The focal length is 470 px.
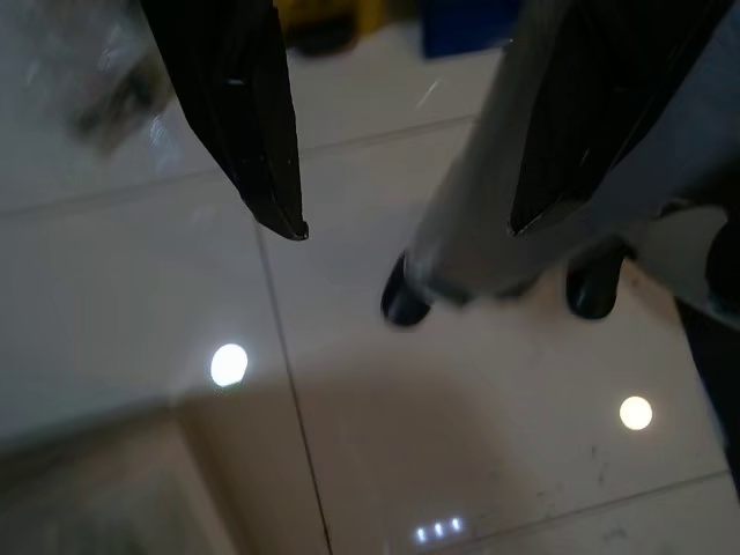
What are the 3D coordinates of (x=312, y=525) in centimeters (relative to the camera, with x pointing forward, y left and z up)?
(62.2, 7.7, -33.7)

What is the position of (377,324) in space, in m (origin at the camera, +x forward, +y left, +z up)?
(0.658, -0.010, -0.073)

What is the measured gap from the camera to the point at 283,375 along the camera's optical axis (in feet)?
2.12

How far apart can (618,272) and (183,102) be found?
27.23 inches

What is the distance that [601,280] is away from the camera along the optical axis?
2.116 ft

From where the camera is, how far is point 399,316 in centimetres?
64.0

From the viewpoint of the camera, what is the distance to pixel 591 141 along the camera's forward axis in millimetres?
79

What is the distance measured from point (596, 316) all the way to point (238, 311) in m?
0.51

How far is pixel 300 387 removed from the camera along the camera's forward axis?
2.113 ft

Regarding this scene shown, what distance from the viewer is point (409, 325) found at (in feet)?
2.14

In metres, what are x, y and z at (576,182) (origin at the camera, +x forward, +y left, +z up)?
(0.087, -0.039, 0.017)

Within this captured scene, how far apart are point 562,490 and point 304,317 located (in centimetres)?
43.4

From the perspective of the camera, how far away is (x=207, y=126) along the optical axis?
0.07 metres

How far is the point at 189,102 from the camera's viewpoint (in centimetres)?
7.3

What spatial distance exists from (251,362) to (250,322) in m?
0.06

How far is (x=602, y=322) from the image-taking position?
0.68 m
